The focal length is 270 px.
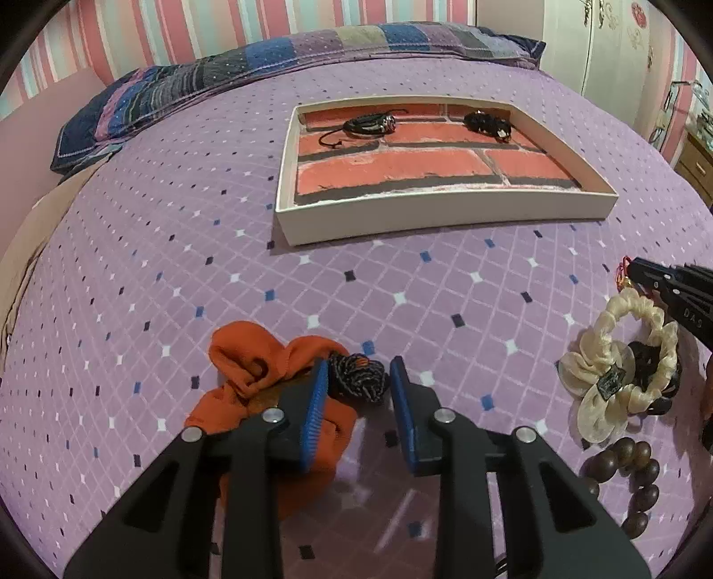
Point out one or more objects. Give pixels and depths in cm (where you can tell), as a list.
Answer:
- black leather bracelet [370,124]
- white tray [285,200]
- brown wooden bead bracelet [638,479]
- dark braided cord bracelet [356,378]
- orange cloth pouch [262,378]: 11.2 cm
- cream flower scrunchie [624,356]

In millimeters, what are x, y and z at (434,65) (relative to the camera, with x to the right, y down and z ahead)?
(238, -701, 609)

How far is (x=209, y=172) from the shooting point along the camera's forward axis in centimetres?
29.5

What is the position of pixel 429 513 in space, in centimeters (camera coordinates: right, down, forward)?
(3.4, 10.5, 9.5)

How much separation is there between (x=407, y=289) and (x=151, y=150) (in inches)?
24.93

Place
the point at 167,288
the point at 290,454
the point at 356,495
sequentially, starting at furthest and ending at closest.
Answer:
1. the point at 167,288
2. the point at 356,495
3. the point at 290,454

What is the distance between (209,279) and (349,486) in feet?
0.556

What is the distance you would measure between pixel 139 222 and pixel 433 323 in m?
0.350

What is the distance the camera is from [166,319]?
0.168m

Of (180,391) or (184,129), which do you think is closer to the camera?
(180,391)

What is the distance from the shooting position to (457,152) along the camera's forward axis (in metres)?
0.264

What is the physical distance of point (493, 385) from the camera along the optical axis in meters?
0.129

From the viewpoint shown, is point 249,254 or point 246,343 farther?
point 249,254

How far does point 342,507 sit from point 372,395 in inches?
2.33

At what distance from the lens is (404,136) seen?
28.8 cm

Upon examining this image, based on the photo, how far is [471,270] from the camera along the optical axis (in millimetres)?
172

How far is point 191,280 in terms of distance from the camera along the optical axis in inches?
7.42

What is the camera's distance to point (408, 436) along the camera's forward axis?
6.9 cm
